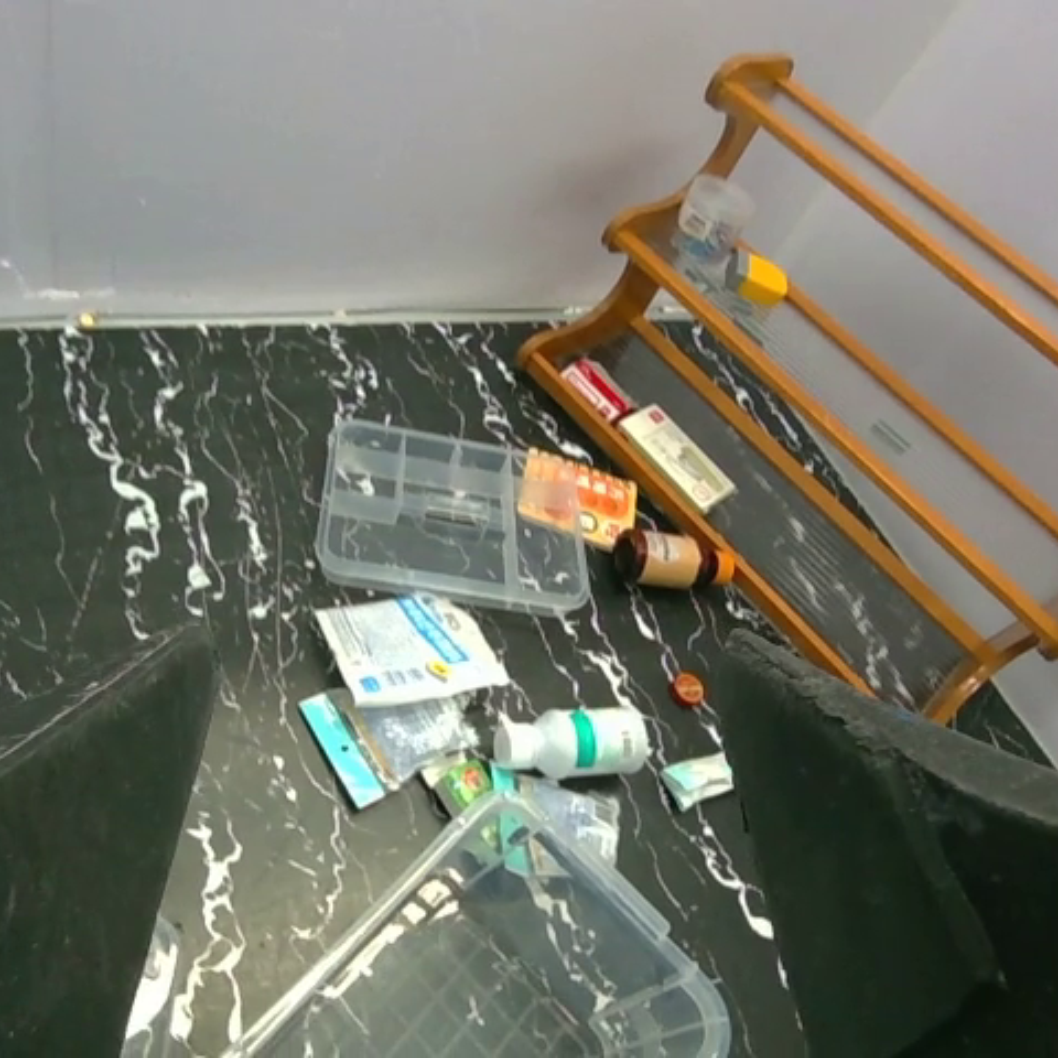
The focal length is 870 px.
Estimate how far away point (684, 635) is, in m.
0.710
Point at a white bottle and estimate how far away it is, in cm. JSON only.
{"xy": [583, 739], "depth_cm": 56.6}
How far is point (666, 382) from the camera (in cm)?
88.2
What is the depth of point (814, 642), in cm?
71.7
